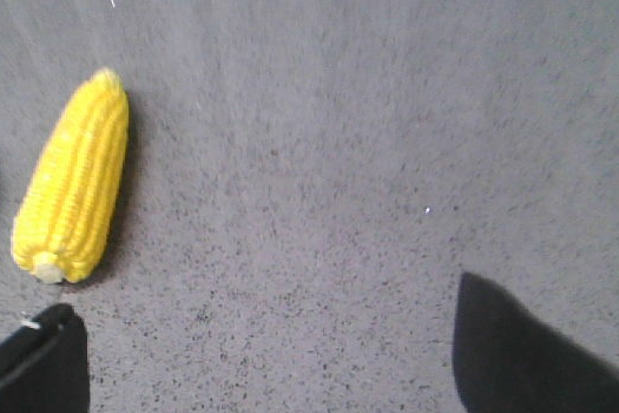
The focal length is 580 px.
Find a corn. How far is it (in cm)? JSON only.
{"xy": [60, 228], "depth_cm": 31.5}
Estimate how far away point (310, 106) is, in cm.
43.7
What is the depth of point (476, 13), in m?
0.51
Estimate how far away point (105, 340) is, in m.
0.32
